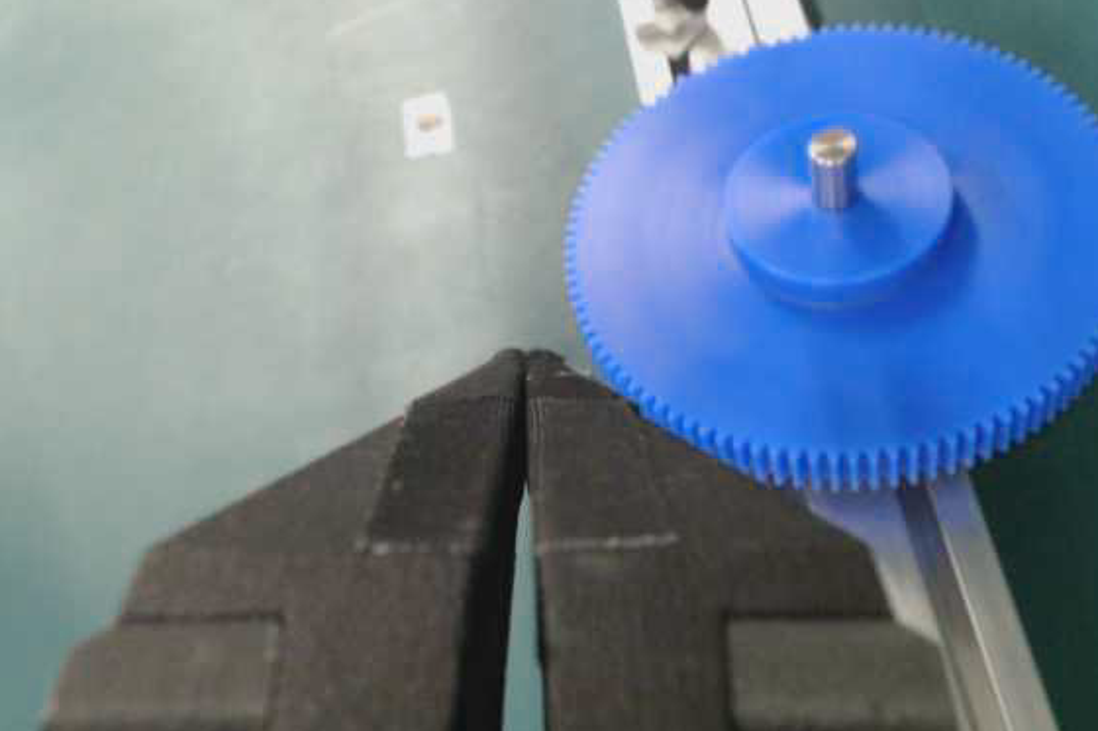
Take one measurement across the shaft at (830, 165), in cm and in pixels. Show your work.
True size ≈ 2.1 cm
Opposite edges: (824, 207), (836, 127)
Size in pixels = √((836 − 824)² + (207 − 127)²) = 81 px
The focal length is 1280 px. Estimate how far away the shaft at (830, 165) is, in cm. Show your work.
Distance from the camera = focal length × true size ÷ size in pixels = 1280 × 2.1 ÷ 81 = 33.2 cm
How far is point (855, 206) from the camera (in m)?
0.328
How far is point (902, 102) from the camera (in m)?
0.353
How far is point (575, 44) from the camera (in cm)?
48.3
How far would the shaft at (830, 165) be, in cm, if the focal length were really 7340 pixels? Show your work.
Distance from the camera = focal length × true size ÷ size in pixels = 7340 × 2.1 ÷ 81 = 190.3 cm
